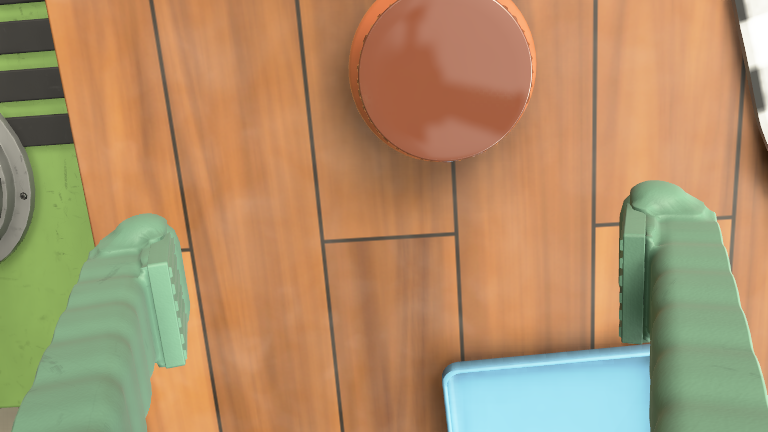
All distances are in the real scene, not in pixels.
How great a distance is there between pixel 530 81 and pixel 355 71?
0.088 m

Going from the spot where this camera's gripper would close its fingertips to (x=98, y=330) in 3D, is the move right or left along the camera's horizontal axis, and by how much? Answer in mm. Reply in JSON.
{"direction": "left", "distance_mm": 70}

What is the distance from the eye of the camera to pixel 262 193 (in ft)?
1.350

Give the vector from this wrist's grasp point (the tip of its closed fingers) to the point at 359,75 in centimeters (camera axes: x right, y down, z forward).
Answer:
(-1.6, -7.9, 9.4)

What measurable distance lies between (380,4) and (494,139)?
0.287ft

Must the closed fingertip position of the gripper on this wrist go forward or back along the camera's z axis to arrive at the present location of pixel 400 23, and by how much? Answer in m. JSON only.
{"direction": "forward", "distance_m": 0.086}

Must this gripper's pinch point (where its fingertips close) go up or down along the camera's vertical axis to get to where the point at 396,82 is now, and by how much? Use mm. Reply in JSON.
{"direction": "up", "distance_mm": 75}

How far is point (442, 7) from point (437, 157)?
6.9 centimetres

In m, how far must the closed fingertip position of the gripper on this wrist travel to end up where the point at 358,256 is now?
0.188

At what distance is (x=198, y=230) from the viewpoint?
420 mm

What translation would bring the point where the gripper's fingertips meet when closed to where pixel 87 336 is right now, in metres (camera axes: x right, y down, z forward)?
(-0.071, 0.014, -0.076)

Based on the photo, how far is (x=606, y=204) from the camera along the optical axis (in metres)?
0.405

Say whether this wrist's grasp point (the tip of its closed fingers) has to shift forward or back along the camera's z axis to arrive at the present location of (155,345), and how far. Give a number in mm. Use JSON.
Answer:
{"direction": "back", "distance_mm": 35}

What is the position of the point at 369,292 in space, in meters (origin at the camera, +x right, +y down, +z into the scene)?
(-0.009, 0.047, 0.427)

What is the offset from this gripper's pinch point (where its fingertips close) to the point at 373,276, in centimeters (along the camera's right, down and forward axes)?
(-1.1, 2.4, 19.0)

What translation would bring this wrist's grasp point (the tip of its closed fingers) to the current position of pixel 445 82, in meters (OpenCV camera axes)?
(0.024, -0.075, 0.093)

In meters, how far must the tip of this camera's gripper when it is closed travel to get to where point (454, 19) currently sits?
0.136

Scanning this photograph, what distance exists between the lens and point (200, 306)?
434mm

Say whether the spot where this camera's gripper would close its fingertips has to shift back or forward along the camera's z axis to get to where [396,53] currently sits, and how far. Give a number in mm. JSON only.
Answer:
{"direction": "forward", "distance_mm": 90}

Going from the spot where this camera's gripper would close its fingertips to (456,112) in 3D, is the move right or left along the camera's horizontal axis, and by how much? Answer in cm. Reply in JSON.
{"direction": "right", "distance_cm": 2.9}
